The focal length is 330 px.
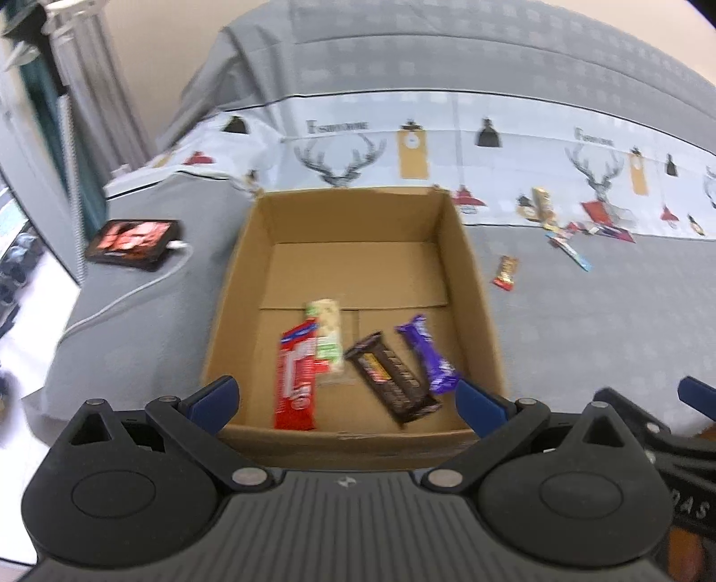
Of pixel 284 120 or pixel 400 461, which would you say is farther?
pixel 284 120

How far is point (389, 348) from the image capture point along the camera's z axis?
392 mm

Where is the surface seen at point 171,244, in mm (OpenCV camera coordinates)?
(-208, -64, 348)

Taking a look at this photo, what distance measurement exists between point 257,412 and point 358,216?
12.17 inches

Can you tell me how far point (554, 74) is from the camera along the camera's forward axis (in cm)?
50.4

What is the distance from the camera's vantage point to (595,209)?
1.884 feet

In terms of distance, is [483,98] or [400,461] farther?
[483,98]

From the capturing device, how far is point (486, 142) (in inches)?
23.59

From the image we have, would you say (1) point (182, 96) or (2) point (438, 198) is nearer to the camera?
(2) point (438, 198)

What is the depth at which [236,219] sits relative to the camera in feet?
1.52

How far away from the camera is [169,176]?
17.18 inches

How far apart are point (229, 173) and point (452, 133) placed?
44.3cm

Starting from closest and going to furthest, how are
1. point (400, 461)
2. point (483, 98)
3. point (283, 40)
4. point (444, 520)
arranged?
point (444, 520)
point (400, 461)
point (283, 40)
point (483, 98)

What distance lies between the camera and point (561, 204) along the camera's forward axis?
59.2 centimetres

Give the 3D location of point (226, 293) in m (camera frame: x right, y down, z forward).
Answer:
(-0.136, -0.006, 0.352)

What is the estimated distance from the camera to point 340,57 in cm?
53.8

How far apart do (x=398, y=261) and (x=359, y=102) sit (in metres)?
0.36

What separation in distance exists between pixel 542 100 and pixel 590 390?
0.59m

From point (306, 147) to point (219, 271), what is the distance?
35.4cm

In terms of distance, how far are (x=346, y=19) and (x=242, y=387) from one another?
68.2cm

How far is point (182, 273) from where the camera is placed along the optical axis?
0.36m

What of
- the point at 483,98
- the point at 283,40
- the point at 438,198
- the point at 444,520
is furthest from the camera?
the point at 483,98

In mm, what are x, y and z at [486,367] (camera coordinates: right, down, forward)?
(135, 67, 305)
